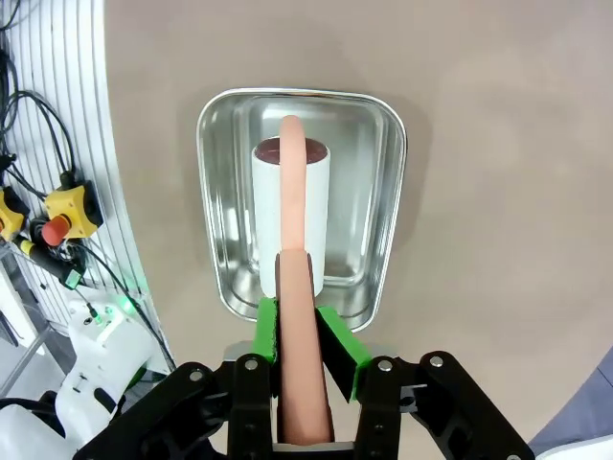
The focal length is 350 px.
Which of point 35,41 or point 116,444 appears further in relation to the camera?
point 35,41

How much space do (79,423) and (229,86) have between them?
581mm

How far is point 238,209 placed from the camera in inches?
10.84

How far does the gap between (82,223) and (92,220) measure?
24mm

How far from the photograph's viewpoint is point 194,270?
0.338 meters

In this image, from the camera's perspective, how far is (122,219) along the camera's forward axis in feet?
1.660

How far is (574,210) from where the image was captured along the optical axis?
0.793 feet

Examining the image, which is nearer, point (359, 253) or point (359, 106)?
point (359, 106)

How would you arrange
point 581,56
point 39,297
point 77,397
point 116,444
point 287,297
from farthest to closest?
point 39,297 > point 77,397 > point 581,56 > point 287,297 > point 116,444

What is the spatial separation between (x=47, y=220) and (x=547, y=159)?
735 mm

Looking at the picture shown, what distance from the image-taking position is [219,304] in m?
0.356

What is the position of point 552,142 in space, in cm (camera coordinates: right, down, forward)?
(19.3, -7.4, 21.9)

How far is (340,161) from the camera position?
25.9cm

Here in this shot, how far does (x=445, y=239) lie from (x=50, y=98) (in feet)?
1.901

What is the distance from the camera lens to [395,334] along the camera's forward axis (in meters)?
0.343

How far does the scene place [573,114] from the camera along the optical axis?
20.3cm

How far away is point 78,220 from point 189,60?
1.177ft

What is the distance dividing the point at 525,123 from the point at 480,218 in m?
0.088

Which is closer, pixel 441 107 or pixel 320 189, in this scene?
pixel 320 189

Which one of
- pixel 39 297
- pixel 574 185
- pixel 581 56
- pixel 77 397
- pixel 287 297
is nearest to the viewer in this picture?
pixel 287 297

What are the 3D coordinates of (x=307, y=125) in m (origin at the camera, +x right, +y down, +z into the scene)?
(0.000, -0.082, 0.248)

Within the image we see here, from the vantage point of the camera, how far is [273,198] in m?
0.177

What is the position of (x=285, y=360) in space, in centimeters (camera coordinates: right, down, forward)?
(-0.8, 4.3, 11.6)
